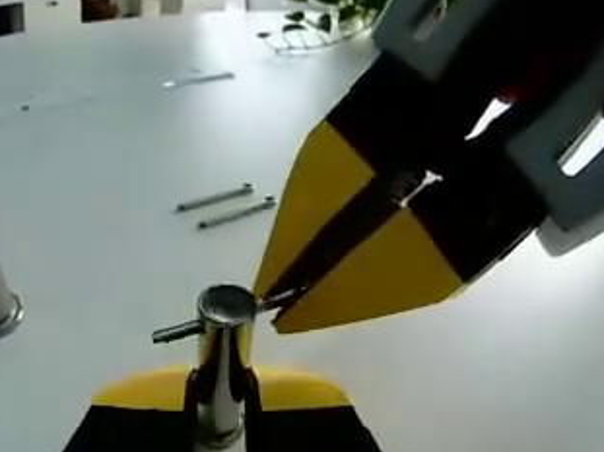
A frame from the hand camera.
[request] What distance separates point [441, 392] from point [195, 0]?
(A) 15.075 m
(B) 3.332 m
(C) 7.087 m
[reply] B
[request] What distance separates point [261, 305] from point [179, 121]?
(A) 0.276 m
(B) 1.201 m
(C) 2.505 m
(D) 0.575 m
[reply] A
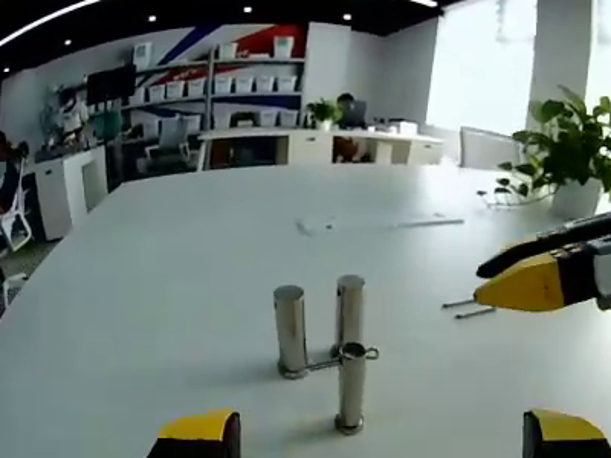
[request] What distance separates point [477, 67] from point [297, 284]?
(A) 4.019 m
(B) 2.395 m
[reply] A
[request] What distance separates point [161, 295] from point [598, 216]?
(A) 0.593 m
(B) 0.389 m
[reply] B
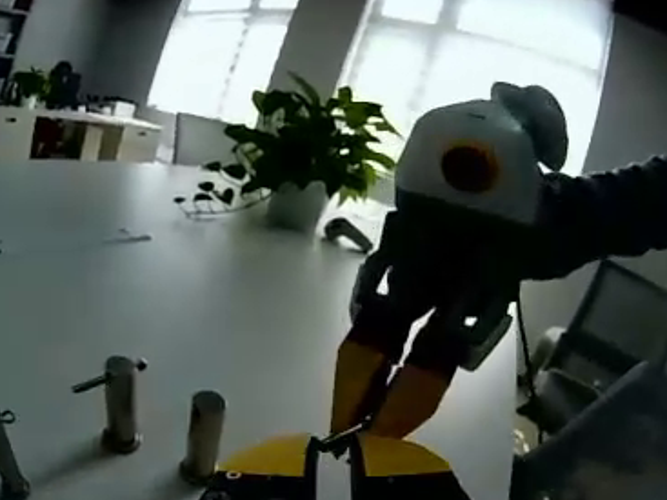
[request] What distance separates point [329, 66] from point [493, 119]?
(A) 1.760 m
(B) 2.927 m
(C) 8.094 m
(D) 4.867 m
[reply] B
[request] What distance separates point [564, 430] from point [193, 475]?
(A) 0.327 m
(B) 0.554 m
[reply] A
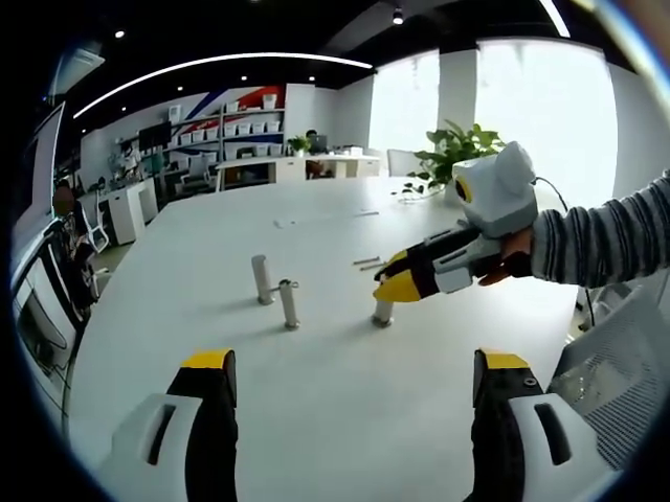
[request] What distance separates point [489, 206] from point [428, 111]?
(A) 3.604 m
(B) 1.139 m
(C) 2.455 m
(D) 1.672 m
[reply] A
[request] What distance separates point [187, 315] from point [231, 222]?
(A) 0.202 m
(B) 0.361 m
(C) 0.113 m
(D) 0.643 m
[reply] B
